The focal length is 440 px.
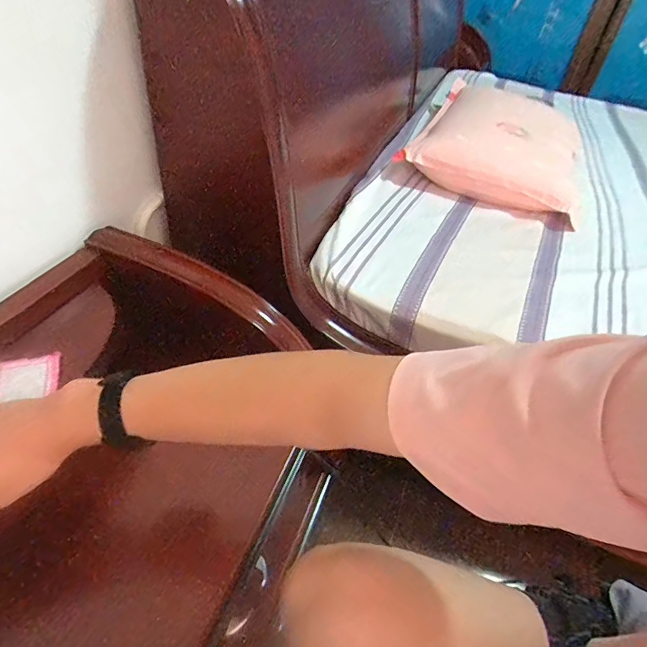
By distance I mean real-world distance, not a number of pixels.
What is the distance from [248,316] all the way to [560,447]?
42.8 cm

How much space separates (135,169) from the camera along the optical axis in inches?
25.70

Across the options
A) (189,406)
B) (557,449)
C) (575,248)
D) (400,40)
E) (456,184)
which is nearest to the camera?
(557,449)

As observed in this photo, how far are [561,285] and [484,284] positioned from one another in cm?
14.9

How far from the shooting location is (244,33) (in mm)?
546

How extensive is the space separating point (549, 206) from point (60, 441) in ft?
3.210

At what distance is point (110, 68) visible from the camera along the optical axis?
1.855ft

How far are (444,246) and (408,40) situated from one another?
656 mm

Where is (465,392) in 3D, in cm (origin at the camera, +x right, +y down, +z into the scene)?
(8.1, 3.9, 25.0)

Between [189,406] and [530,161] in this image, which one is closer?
[189,406]

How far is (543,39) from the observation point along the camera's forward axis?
2.179 m

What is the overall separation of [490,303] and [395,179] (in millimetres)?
444

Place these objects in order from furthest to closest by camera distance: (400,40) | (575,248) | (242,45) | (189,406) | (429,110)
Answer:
(429,110) > (400,40) > (575,248) > (242,45) > (189,406)

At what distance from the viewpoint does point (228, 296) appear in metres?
0.579

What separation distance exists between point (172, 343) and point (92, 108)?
0.338 metres

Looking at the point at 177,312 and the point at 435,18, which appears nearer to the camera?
the point at 177,312

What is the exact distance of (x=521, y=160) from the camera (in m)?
1.068

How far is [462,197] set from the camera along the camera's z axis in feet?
3.437

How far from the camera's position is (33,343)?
21.38 inches

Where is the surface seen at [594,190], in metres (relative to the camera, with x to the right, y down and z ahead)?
(0.657, -0.323, 1.059)

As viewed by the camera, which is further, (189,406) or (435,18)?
(435,18)

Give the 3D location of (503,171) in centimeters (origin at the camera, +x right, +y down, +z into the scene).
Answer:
(46.4, -39.0, 112.3)

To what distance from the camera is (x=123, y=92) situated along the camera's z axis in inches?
23.11
